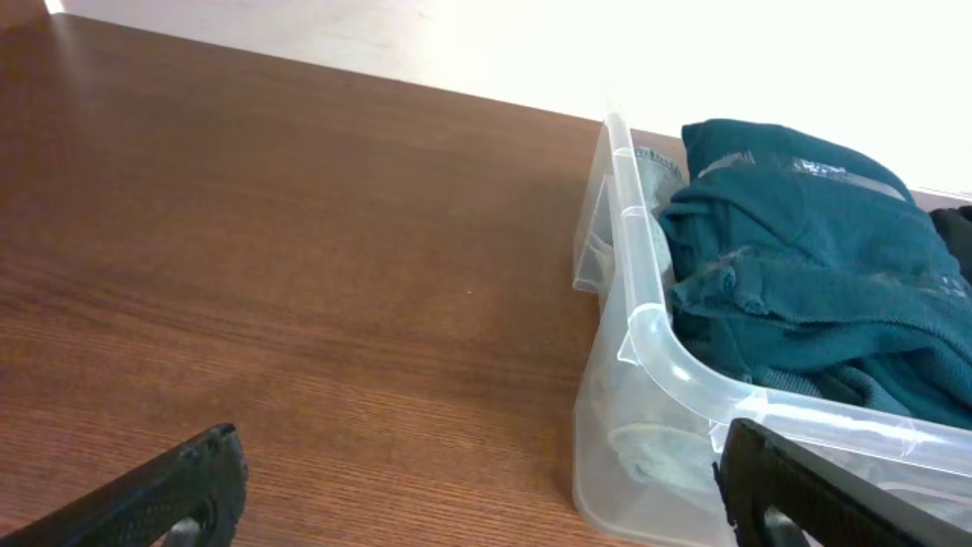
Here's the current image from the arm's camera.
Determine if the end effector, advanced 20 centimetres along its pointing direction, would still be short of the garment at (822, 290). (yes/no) No
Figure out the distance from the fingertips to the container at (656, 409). 7.9 centimetres
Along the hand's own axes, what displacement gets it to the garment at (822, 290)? Right: 13.9 centimetres / down: 2.3 centimetres / forward: 10.9 centimetres
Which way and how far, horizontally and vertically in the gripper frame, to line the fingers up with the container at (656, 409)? Right: 5.3 centimetres / down: 3.3 centimetres
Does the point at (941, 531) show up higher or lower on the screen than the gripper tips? Lower
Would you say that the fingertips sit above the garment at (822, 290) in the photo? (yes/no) No
